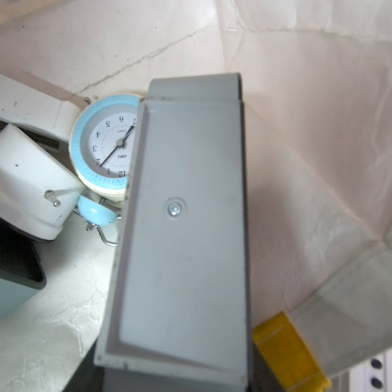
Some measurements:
what is distance of the alarm clock seen at (107, 146) to the camera
Report lengths in meters.
Answer:
~0.191 metres.
How much jaw opening does the flat grey slab seen at (185, 222) require? Report lengths in meters.
Answer:
~0.040 metres.
Need the flat grey slab seen at (185, 222)'s length. Report lengths in meters.
Answer:
~0.099 metres.
Depth to the flat grey slab seen at (185, 222), please. Report lengths in meters.
Answer:
~0.077 metres.
